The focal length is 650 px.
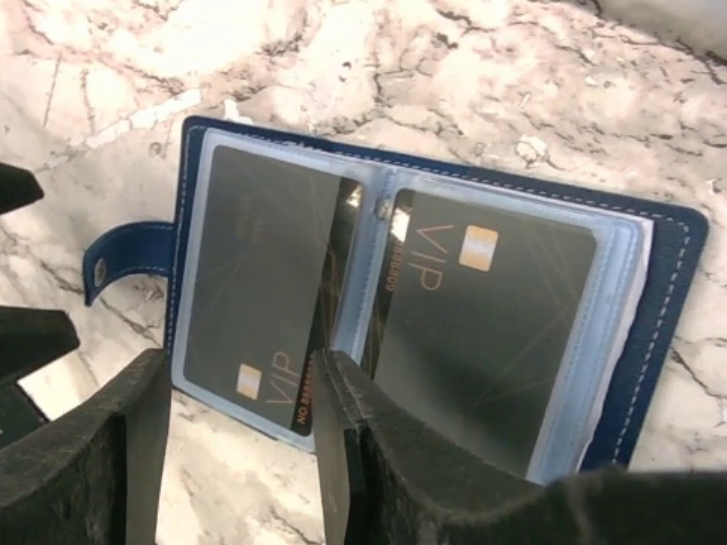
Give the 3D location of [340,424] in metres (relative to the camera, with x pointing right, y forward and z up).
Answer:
(-0.004, 0.101, -0.023)

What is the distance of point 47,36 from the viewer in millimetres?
258

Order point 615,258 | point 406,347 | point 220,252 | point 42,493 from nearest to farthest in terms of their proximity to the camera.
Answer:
point 42,493
point 615,258
point 406,347
point 220,252

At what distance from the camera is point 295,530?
233mm

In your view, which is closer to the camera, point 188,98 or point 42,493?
point 42,493

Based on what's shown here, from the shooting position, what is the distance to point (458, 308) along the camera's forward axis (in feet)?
0.597

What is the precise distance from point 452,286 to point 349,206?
1.46 inches

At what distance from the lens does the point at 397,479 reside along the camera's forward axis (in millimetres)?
76

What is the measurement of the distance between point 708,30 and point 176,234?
0.163 meters

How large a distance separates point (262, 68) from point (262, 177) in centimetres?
4.0

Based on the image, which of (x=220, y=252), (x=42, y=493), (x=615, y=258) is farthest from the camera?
(x=220, y=252)

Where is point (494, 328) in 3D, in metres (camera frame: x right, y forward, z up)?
(0.034, 0.178, -0.015)

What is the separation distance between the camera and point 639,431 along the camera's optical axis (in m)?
0.171

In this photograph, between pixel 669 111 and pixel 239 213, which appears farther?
pixel 239 213

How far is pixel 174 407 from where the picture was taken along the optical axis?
0.252m

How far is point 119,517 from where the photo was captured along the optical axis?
8.9 cm

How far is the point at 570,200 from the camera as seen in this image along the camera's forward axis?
6.77 inches

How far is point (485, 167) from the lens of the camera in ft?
0.610

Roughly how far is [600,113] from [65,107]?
20.4 centimetres

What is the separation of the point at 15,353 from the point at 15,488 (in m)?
0.114

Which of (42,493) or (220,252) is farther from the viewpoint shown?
(220,252)

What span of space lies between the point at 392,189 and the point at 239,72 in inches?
2.90

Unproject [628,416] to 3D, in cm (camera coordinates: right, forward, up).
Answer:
(6.5, 17.1, -3.6)
